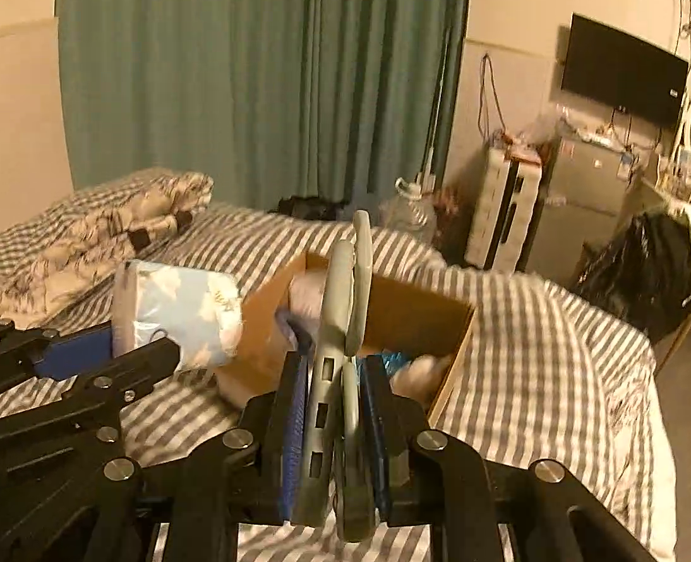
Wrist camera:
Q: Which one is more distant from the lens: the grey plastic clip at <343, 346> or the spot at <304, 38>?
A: the spot at <304, 38>
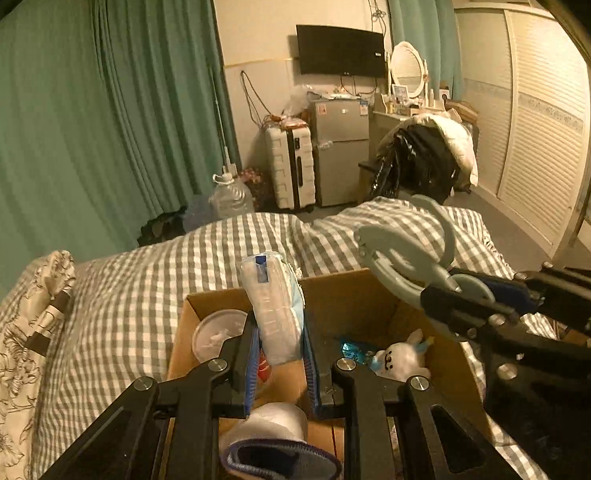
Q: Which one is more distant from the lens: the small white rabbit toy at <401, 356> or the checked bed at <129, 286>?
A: the checked bed
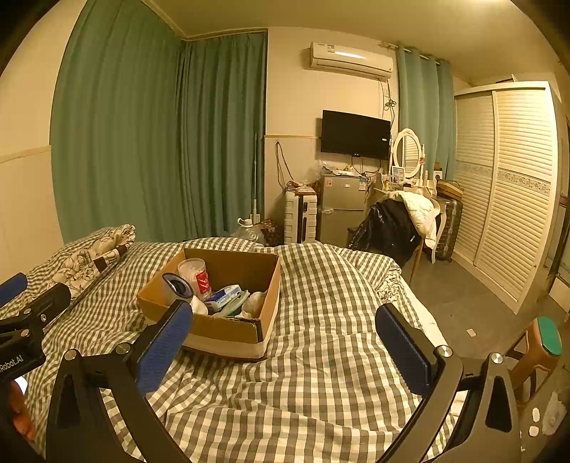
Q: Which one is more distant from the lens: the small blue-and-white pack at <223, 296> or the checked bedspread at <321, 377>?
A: the small blue-and-white pack
